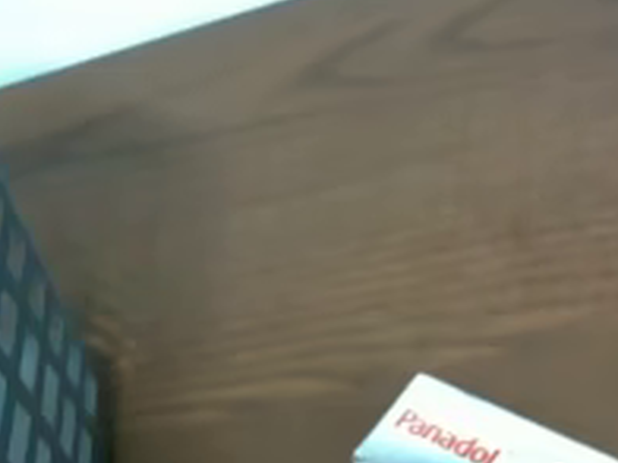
**Question:** Depth of the surface at 146,250 minus depth of the surface at 581,307, in centimetres? Round it.
**Answer:** About 10 cm.

**Question:** Depth of the surface at 102,137 minus depth of the surface at 430,181, in centimetres? Round it.
**Answer:** About 11 cm.

**Question:** Depth of the surface at 562,130 minus depth of the surface at 301,417, in centimetres? Round it.
**Answer:** About 9 cm.

**Question:** Quick one: depth of the surface at 52,193, in centimetres? Round it.
**Answer:** About 65 cm.

**Question:** Can you measure the surface at 562,130 to the surface at 301,417, in centimetres? Round it.
**Answer:** About 22 cm.

